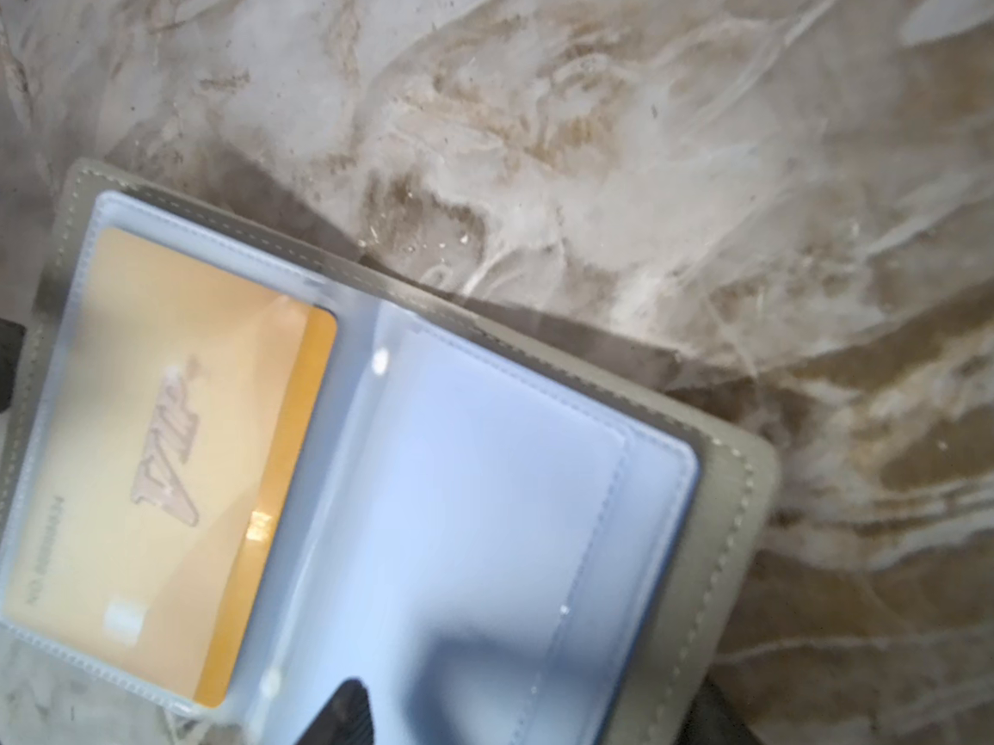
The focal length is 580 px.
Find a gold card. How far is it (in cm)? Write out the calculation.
Pixel: (196, 357)
Endpoints: (99, 660), (219, 270)
Span in pixels = √((219 - 99)² + (660 - 270)²) = 408 px
Actual span ≈ 8.5 cm
Depth = focal length × actual span / span in pixels = 580 × 8.5 / 408 = 12.1 cm
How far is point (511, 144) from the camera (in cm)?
11.7
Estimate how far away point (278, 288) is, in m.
0.118
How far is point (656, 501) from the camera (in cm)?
8.3
